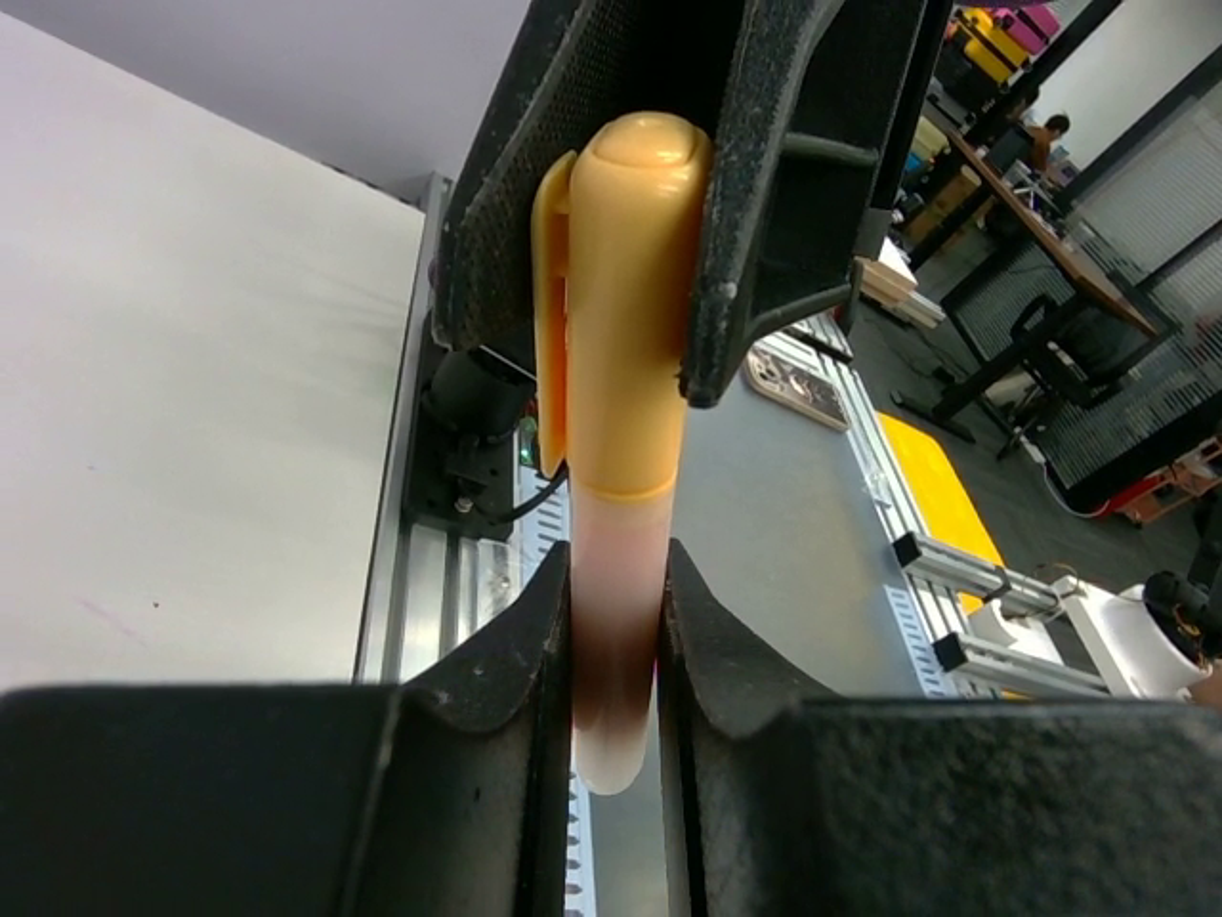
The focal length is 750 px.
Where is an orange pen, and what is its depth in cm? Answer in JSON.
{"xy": [617, 209], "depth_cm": 6.9}
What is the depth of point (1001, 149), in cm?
356.7
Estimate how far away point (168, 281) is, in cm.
45.0
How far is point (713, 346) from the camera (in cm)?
6.7
